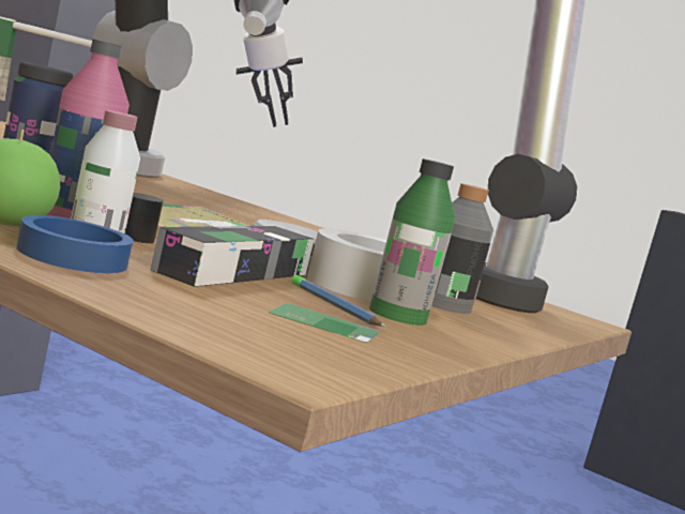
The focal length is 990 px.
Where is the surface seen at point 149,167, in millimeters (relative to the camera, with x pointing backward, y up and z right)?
(-1467, 133, -287)

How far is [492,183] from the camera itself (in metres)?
1.131

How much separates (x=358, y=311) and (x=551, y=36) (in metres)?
0.428

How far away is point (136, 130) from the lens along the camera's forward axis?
1467 mm

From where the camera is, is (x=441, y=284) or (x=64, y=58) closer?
(x=441, y=284)

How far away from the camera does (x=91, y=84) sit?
3.147 ft

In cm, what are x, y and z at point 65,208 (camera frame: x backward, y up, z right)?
(-97.2, 4.8, -27.2)

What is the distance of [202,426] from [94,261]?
2.123 metres

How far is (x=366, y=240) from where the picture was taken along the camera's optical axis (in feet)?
3.460

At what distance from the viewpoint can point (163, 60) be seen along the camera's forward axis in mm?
1443

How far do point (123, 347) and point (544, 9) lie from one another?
660mm

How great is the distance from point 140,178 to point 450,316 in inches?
24.84

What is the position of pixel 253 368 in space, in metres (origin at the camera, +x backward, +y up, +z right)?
(-0.652, -0.073, -0.059)

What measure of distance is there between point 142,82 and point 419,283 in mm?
714

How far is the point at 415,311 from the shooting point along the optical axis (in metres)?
0.910

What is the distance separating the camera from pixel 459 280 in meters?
1.017

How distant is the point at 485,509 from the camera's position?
278.6cm

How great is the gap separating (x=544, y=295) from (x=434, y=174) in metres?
0.302

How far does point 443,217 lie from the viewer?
35.36 inches
